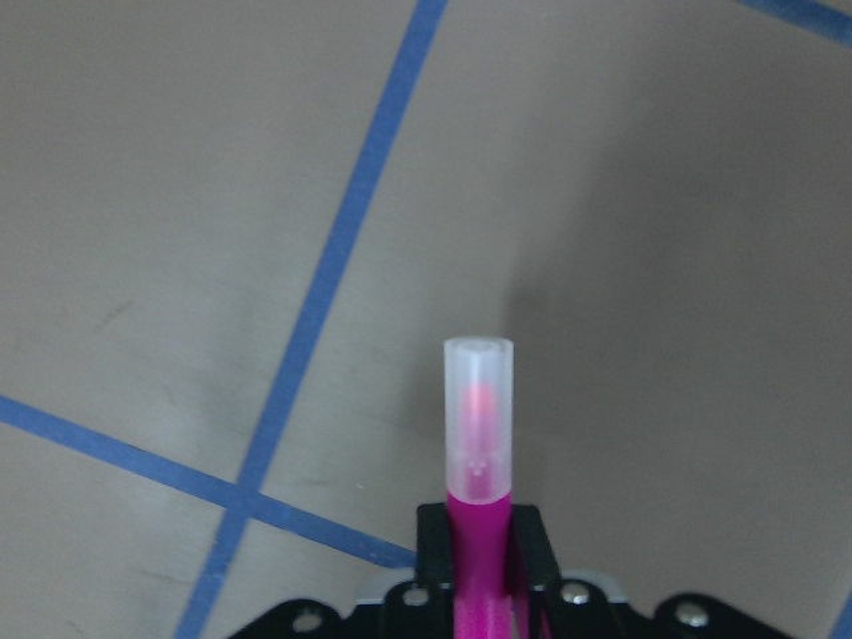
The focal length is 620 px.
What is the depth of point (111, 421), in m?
0.236
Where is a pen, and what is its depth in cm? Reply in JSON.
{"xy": [477, 362], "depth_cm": 14.6}
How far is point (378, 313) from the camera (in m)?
0.231
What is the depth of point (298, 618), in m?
0.105
